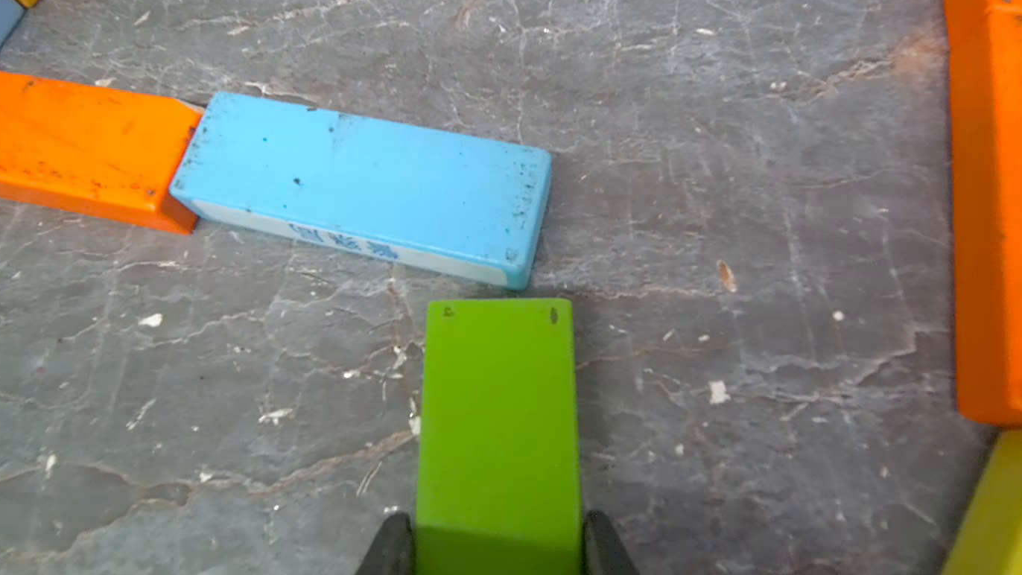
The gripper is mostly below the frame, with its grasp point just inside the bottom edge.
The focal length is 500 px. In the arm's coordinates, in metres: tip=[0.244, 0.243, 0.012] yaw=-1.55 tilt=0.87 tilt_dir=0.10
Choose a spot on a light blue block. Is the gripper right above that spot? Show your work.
Light blue block: at (363, 185)
Spot straight below the gripper: (504, 555)
Error right in the image ≈ -0.032 m
Error up in the image ≈ 0.071 m
Image right, in the arm's axes = (cos(yaw), sin(yaw)) = (cos(-1.55), sin(-1.55)) = (0.021, -1.000)
Image up, in the arm's axes = (-sin(yaw), cos(yaw)) = (1.000, 0.021)
Move = error right * image right + error up * image up = -0.032 * (0.021, -1.000) + 0.071 * (1.000, 0.021) = (0.070, 0.033) m
Goal = tip + move = (0.244, 0.243) + (0.070, 0.033) = (0.314, 0.276) m
Distance to move = sqrt(0.070^2 + 0.033^2) = 0.077 m
Lined up (within 0.02 m)? 0.077 >= 0.02, so no
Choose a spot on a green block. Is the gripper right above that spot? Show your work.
Green block: at (499, 426)
Spot straight below the gripper: (504, 555)
Error right in the image ≈ 0.000 m
Error up in the image ≈ 0.021 m
Image right, in the arm's axes = (cos(yaw), sin(yaw)) = (cos(-1.55), sin(-1.55)) = (0.021, -1.000)
Image up, in the arm's axes = (-sin(yaw), cos(yaw)) = (1.000, 0.021)
Move = error right * image right + error up * image up = 0.000 * (0.021, -1.000) + 0.021 * (1.000, 0.021) = (0.021, 0.000) m
Goal = tip + move = (0.244, 0.243) + (0.021, 0.000) = (0.265, 0.243) m
Distance to move = sqrt(0.021^2 + 0.000^2) = 0.021 m
Lined up (within 0.02 m)? 0.021 >= 0.02, so no
